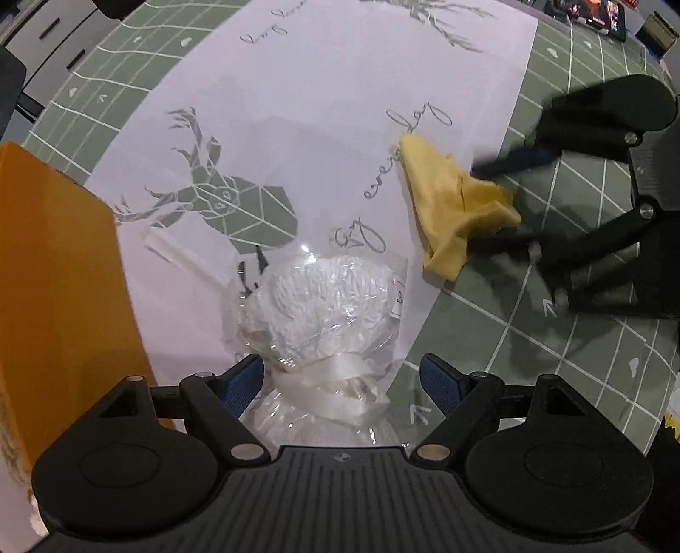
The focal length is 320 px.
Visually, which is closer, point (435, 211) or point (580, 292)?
point (580, 292)

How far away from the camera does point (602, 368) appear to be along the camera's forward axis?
0.17 meters

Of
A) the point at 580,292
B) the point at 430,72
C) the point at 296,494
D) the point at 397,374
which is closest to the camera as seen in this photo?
the point at 296,494

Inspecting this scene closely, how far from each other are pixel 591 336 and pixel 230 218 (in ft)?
0.85

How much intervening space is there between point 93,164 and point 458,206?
11.97 inches

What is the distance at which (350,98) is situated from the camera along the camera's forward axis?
0.21m

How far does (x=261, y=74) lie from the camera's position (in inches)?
8.42

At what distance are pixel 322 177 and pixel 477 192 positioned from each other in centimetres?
9.8

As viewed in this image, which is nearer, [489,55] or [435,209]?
[435,209]

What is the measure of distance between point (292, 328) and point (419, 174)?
122mm

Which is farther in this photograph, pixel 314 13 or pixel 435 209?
pixel 314 13

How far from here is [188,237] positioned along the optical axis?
192 millimetres

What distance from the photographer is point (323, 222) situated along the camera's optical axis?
18.9 cm

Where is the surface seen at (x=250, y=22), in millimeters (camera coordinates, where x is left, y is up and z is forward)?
(93, 265, 230)

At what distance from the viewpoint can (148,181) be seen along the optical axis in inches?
7.90

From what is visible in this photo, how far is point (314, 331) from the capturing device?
0.401 ft

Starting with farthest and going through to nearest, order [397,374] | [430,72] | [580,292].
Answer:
[430,72] > [397,374] > [580,292]

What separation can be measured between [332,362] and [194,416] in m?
0.06

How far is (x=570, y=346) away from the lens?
6.70 inches

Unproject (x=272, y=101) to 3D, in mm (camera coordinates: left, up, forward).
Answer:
(53, 138, 208)

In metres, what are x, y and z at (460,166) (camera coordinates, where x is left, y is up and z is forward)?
(-0.079, 0.079, 0.193)

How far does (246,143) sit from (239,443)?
0.20 m

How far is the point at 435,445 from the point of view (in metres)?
0.06
